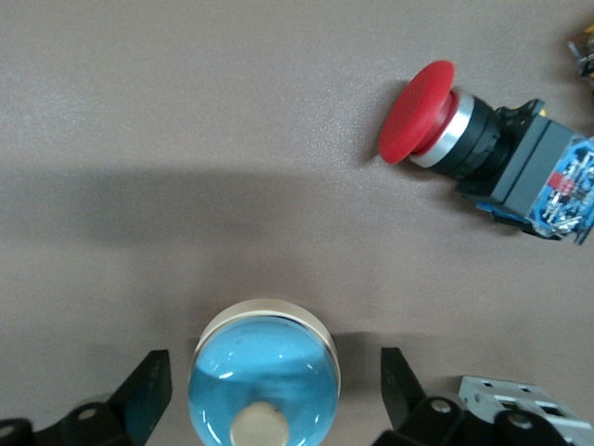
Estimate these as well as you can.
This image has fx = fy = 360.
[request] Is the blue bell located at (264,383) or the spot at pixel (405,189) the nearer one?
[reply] the blue bell located at (264,383)
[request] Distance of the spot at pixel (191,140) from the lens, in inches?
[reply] roughly 5.7 inches
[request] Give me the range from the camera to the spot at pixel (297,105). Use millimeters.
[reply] roughly 144 millimeters
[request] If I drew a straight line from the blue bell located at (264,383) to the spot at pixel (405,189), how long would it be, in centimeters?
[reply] roughly 9.3 centimeters
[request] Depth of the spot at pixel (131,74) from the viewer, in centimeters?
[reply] roughly 14.1 centimeters
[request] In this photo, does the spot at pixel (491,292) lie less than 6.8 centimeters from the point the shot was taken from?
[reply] no
